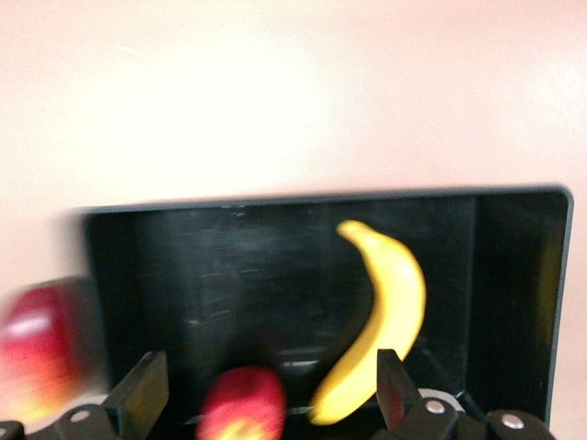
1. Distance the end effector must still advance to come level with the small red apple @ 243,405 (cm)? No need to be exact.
About 12 cm
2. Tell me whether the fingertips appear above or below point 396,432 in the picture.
Above
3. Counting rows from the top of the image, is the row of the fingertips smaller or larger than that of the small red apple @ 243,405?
Smaller
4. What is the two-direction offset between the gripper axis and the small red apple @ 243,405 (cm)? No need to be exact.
Left 3 cm, then down 10 cm
